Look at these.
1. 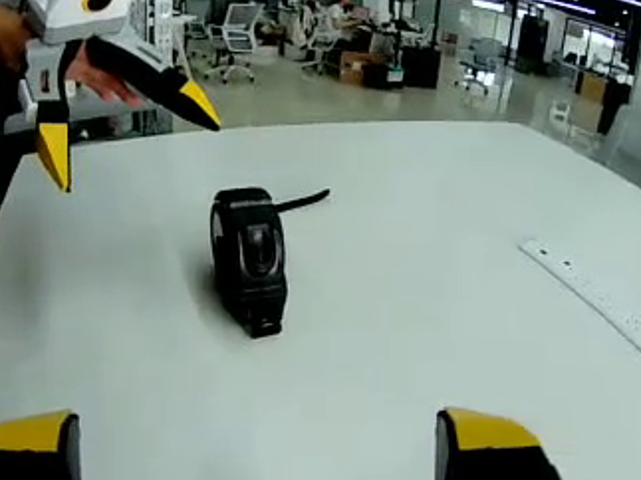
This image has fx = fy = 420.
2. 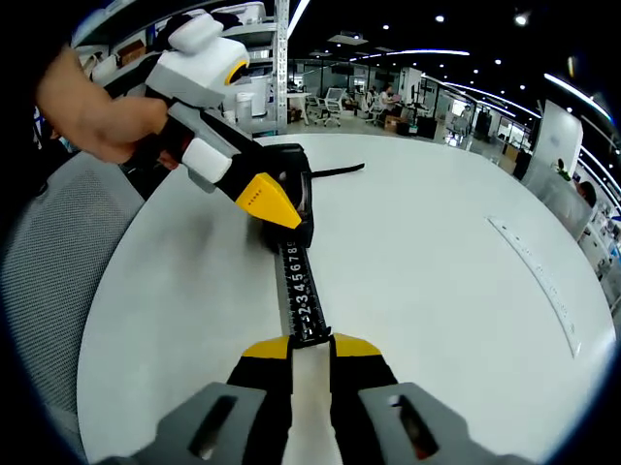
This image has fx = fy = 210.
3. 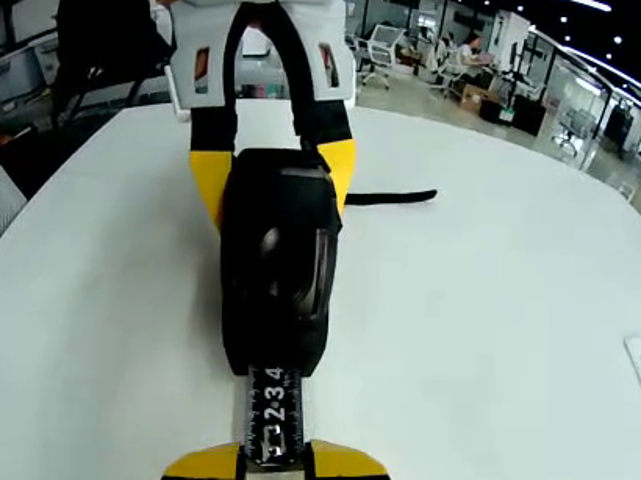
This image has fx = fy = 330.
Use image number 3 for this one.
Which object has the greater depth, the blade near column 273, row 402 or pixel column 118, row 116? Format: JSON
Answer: {"answer": "pixel column 118, row 116"}
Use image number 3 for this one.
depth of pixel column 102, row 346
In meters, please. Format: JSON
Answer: {"answer_m": 0.140}
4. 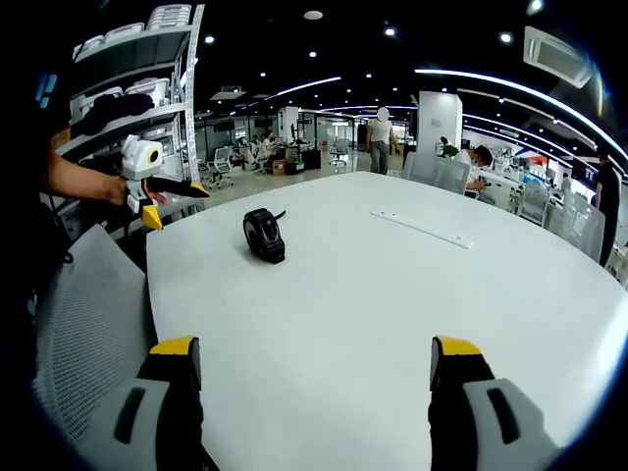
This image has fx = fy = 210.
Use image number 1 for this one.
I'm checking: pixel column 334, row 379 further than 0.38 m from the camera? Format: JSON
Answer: {"answer": false}
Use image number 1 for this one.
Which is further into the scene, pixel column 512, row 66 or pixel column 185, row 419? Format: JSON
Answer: {"answer": "pixel column 512, row 66"}
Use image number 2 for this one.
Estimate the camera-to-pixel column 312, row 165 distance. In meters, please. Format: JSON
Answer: {"answer_m": 0.344}
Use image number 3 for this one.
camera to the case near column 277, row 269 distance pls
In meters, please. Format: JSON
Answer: {"answer_m": 0.119}
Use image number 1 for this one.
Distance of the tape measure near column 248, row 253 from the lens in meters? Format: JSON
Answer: {"answer_m": 0.289}
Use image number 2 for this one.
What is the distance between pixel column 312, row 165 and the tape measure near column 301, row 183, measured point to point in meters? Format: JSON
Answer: {"answer_m": 0.198}
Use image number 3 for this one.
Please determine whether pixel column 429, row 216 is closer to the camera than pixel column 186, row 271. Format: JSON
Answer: {"answer": false}
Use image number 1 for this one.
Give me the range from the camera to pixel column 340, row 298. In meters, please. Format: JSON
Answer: {"answer_m": 0.351}
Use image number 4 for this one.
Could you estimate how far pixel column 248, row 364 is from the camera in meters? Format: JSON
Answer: {"answer_m": 0.196}
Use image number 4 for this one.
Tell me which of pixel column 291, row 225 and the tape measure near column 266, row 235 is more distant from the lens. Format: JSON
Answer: {"answer": "pixel column 291, row 225"}
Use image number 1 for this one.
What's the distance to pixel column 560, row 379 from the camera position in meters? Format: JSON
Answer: {"answer_m": 0.293}
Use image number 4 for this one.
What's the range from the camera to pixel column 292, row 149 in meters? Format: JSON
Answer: {"answer_m": 5.072}
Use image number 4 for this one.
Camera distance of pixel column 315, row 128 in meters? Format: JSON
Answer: {"answer_m": 5.502}
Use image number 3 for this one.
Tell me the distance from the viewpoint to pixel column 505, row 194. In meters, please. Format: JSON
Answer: {"answer_m": 0.350}
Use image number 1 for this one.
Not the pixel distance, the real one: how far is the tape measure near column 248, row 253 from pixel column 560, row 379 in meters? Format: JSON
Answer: {"answer_m": 0.272}
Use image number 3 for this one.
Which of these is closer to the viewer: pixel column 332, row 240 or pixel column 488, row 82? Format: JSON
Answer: {"answer": "pixel column 332, row 240"}
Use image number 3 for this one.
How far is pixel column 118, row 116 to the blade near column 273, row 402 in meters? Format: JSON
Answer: {"answer_m": 0.472}
